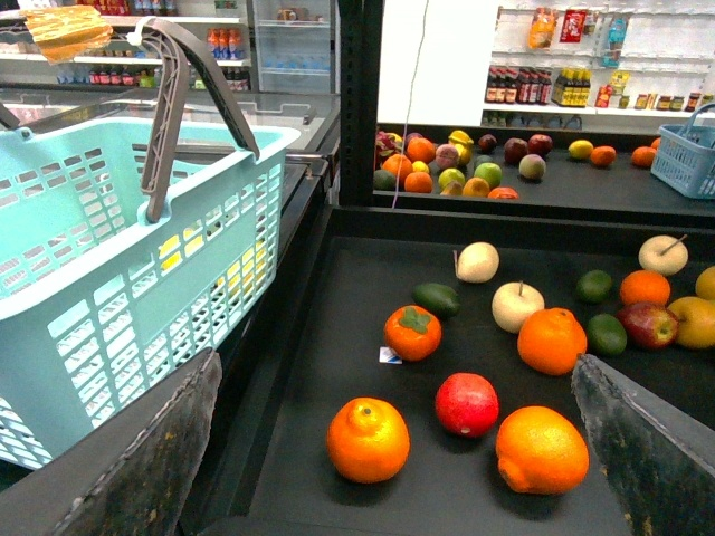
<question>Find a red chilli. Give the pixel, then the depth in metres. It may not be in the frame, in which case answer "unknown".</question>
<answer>unknown</answer>
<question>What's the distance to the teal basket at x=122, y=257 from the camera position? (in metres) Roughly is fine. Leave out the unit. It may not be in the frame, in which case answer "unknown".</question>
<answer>0.27</answer>
